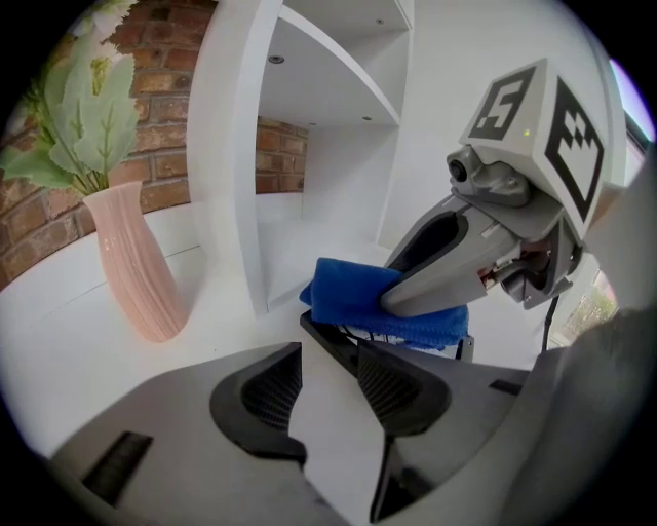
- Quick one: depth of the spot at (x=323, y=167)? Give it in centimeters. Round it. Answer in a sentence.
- In camera coordinates, the spot at (x=323, y=167) has a depth of 33 cm.
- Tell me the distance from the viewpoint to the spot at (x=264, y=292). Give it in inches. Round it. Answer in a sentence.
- Seen from the camera, the spot at (x=264, y=292) lies at a depth of 5 in.
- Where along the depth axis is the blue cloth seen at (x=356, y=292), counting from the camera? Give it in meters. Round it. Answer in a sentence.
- The camera is separated from the blue cloth seen at (x=356, y=292) by 0.12 m.
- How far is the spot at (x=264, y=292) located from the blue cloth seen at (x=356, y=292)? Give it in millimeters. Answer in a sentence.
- As the crow flies, the spot at (x=264, y=292) to the blue cloth seen at (x=356, y=292) is 80 mm.
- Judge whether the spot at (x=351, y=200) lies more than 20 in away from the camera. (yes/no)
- no
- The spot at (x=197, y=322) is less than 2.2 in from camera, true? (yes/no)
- no
